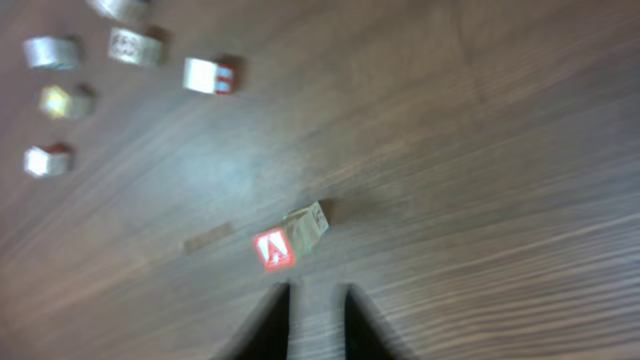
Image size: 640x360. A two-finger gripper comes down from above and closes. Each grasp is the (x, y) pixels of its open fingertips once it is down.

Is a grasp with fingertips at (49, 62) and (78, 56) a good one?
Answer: Yes

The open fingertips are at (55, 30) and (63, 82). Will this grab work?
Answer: Yes

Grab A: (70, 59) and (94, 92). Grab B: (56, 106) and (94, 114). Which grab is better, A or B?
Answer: B

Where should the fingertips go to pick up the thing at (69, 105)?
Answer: [[66, 122], [82, 78]]

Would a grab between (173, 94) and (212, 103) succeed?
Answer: No

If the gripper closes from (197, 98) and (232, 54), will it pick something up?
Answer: Yes

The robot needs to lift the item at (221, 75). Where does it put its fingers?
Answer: [[186, 85], [247, 70]]

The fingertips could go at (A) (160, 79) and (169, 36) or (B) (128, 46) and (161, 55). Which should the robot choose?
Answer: B

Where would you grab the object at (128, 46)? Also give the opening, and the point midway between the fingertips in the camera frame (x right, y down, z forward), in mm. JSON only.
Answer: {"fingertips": [[141, 71], [149, 29]], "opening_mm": 48, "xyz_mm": [-196, -147, 368]}

